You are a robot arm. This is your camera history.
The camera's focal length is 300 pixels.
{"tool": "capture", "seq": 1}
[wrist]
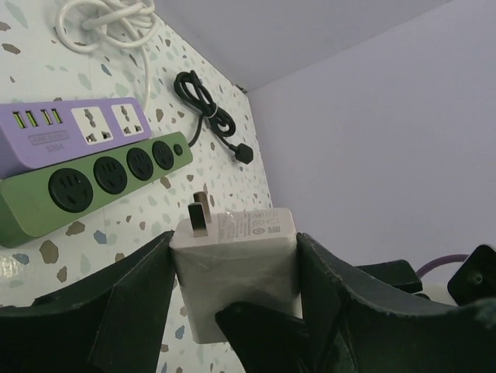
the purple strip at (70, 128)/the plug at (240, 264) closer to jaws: plug
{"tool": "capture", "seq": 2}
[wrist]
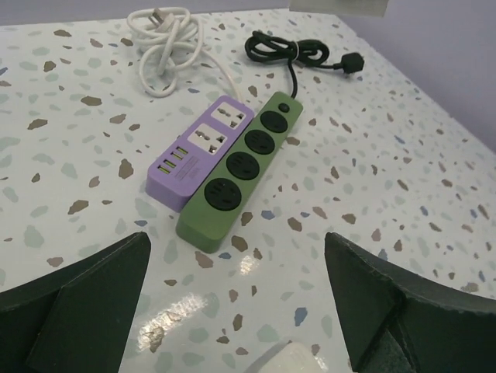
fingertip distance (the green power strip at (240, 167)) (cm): 17.5
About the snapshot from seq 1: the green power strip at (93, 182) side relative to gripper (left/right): left
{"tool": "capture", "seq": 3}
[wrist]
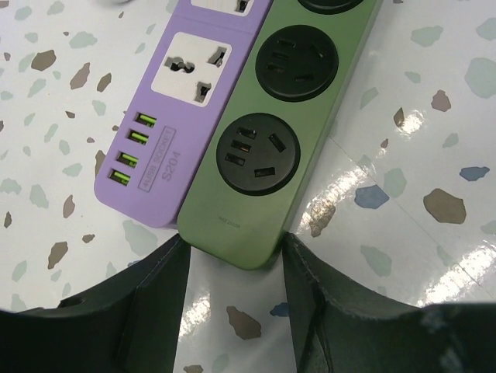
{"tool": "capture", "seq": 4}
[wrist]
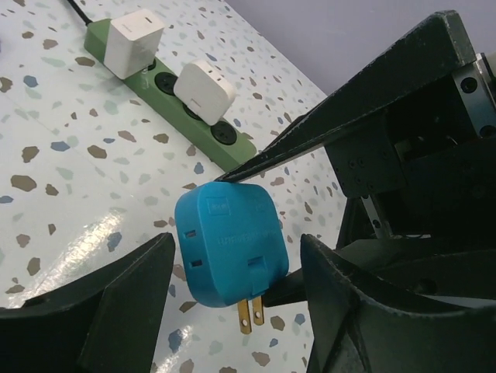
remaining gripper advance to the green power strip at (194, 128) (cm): 21.9
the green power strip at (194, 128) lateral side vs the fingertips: left
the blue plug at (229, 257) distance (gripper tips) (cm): 1.6
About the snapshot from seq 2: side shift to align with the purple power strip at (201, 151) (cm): left 4.4
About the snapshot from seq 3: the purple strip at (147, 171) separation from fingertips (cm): 5.3
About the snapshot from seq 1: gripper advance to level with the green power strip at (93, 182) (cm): 9.8
